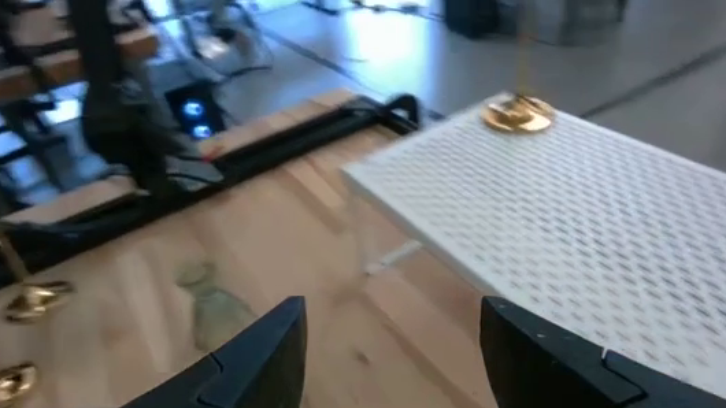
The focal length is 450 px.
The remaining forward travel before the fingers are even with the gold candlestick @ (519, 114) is 13.4 in.
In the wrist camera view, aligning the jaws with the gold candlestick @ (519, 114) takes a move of 5.5 in right and 0.8 in up.
